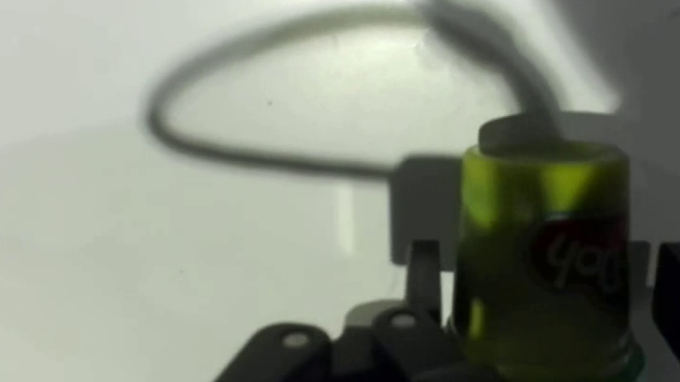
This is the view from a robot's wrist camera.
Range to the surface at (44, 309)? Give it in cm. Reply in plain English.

Somewhere near 22.9cm.

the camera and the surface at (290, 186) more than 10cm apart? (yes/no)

yes

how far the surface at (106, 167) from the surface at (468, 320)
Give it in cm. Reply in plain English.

approx 11.3cm

